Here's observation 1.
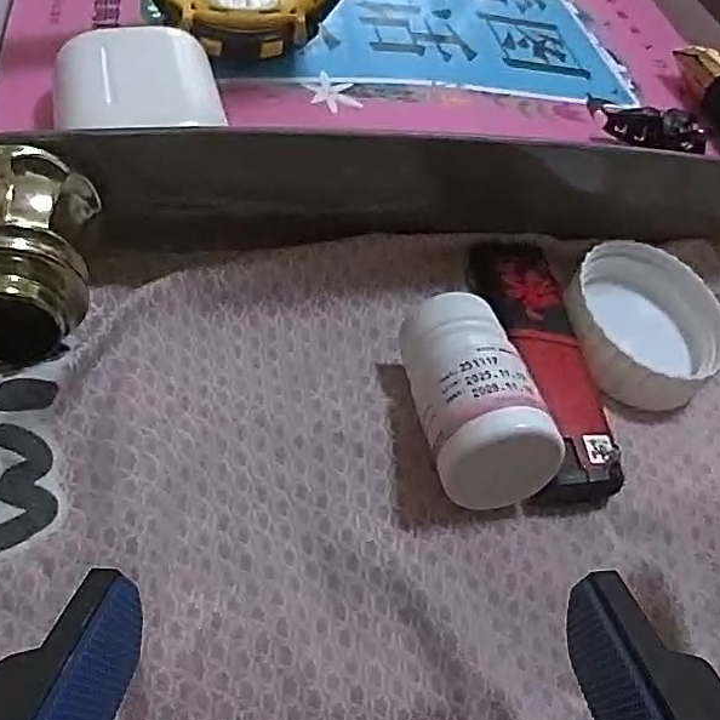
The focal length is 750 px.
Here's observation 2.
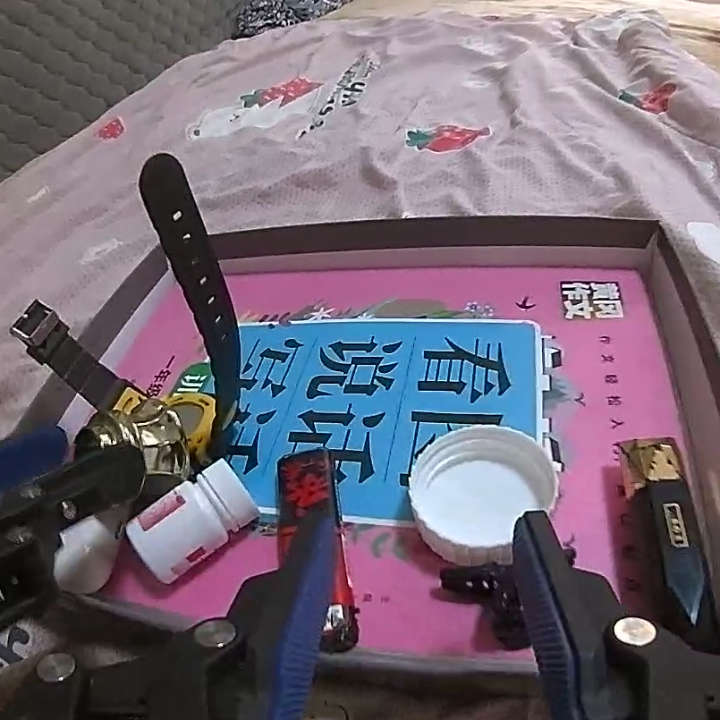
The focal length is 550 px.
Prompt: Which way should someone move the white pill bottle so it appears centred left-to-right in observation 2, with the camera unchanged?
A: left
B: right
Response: B

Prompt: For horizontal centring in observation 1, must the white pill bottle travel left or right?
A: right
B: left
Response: B

